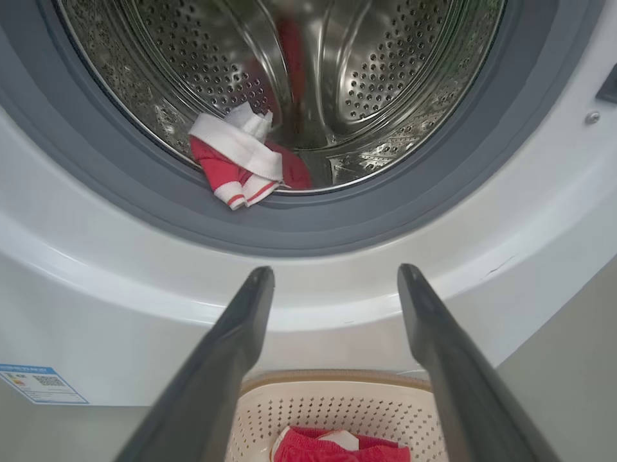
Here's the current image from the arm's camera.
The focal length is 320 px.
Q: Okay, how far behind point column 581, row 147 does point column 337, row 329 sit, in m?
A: The extra depth of point column 337, row 329 over point column 581, row 147 is 0.114 metres.
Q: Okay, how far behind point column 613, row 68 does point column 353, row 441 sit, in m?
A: The extra depth of point column 353, row 441 over point column 613, row 68 is 0.221 metres.
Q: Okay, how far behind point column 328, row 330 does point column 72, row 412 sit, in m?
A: The extra depth of point column 72, row 412 over point column 328, row 330 is 0.123 metres.
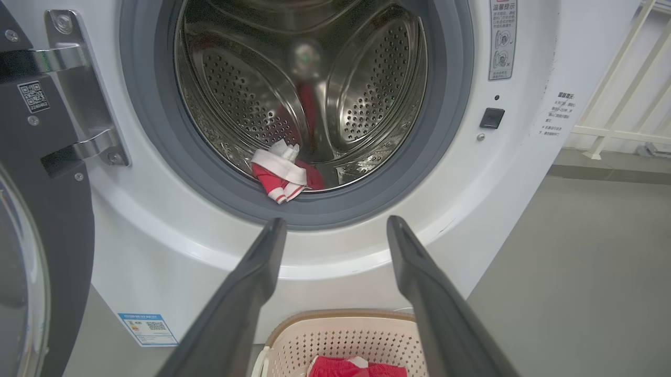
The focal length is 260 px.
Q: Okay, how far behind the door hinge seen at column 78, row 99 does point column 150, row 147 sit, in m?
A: The extra depth of point column 150, row 147 over the door hinge seen at column 78, row 99 is 0.050 metres.
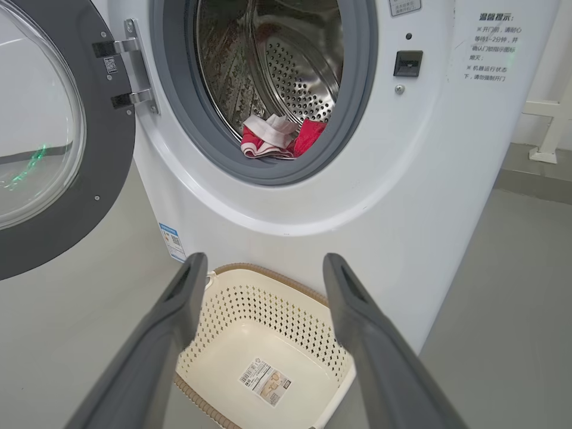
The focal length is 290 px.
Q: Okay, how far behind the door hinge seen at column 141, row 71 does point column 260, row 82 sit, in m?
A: The extra depth of point column 260, row 82 over the door hinge seen at column 141, row 71 is 0.219 metres.
